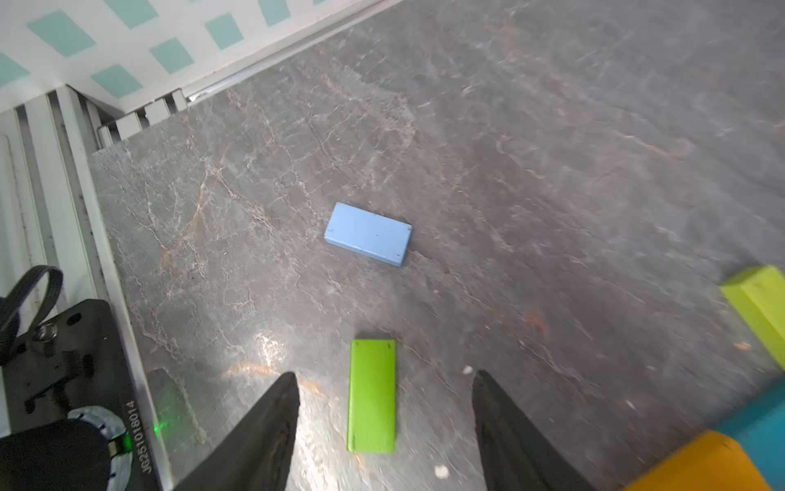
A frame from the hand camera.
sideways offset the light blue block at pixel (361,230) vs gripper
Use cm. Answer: 2.0 cm to the left
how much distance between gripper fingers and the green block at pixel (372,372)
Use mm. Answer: about 88 mm
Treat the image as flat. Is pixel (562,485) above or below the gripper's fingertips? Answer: below
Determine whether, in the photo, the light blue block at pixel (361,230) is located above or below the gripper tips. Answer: above
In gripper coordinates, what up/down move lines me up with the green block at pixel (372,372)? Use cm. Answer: 6.4 cm down
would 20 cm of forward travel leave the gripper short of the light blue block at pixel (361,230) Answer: no
